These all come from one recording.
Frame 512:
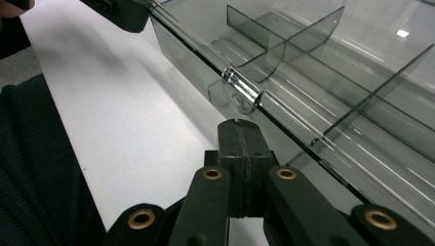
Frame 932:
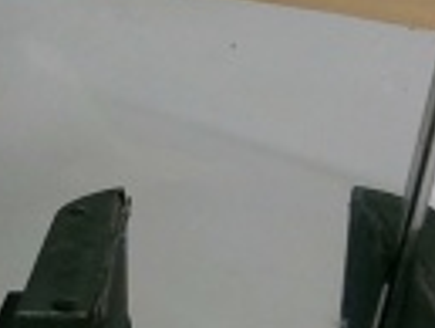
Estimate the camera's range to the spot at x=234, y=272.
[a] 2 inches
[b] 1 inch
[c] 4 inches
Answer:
c
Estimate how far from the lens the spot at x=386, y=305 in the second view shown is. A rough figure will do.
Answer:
3 inches
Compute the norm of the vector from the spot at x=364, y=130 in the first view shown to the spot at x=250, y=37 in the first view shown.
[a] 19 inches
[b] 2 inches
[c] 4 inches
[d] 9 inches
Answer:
c
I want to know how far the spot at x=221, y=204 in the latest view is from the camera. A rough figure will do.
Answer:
4 inches
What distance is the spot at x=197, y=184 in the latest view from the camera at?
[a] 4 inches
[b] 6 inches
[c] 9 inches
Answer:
a
